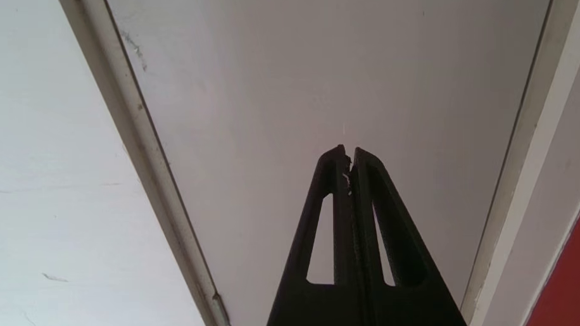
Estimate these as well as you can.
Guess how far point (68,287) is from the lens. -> 75.9 centimeters.
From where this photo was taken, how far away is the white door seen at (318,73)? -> 52.6 centimeters.
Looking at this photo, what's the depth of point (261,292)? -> 81.8 centimeters.
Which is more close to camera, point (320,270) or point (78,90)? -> Point (78,90).
